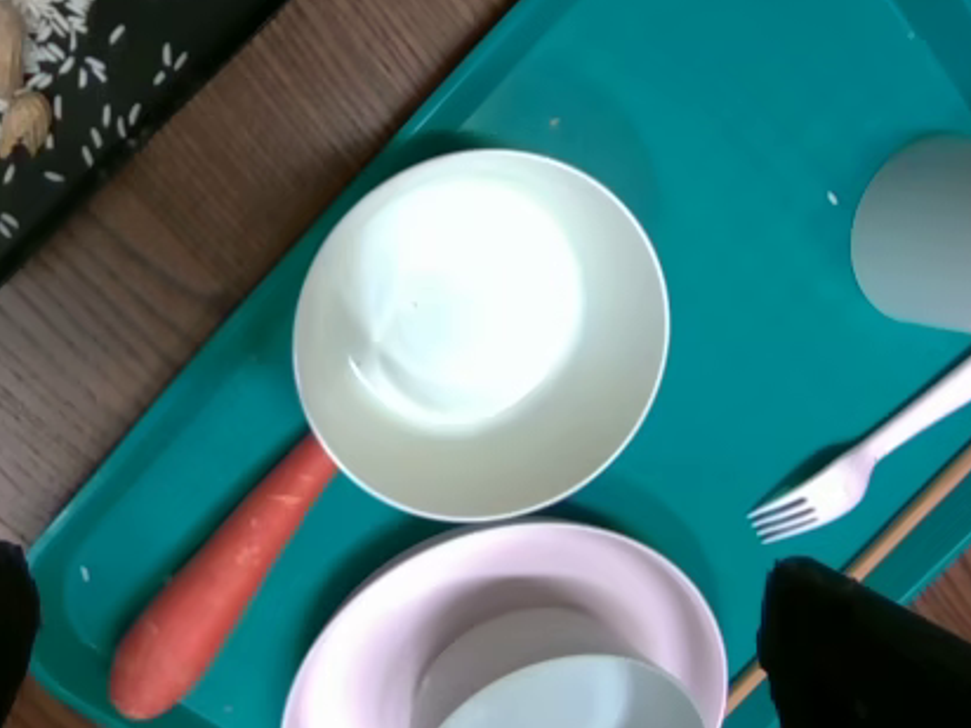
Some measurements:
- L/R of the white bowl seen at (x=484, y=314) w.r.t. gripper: right
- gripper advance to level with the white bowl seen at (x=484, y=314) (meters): 0.182
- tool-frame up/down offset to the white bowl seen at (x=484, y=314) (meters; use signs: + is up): -0.051
